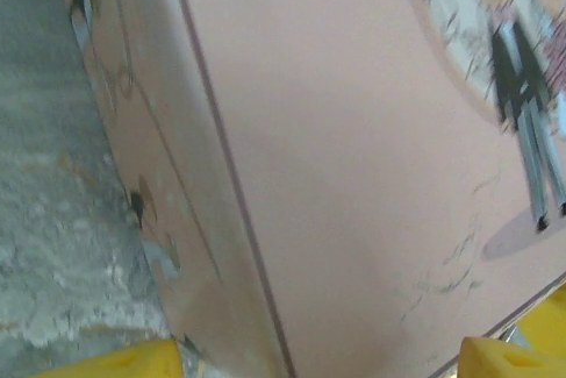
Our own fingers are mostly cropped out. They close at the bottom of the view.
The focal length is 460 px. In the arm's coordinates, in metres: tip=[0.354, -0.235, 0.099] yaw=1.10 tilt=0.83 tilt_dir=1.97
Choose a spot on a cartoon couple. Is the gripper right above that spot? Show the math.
Cartoon couple: pixel (539, 52)
Going straight down, the gripper lands at: (318, 364)
Gap right in the picture ≈ 0.079 m
Gap up in the picture ≈ 0.086 m
Picture right, in the arm's axes = (cos(yaw), sin(yaw)) = (cos(1.10), sin(1.10)) = (0.454, 0.891)
Picture up, in the arm's axes = (-sin(yaw), cos(yaw)) = (-0.891, 0.454)
Move = gap right × picture right + gap up × picture up = 0.079 × (0.454, 0.891) + 0.086 × (-0.891, 0.454) = (-0.041, 0.109) m
New position = tip + move = (0.354, -0.235) + (-0.041, 0.109) = (0.313, -0.126) m
Length of the move = √((-0.041)² + 0.109²) = 0.116 m
Lined up (within 0.02 m)? 0.116 ≥ 0.02, so no
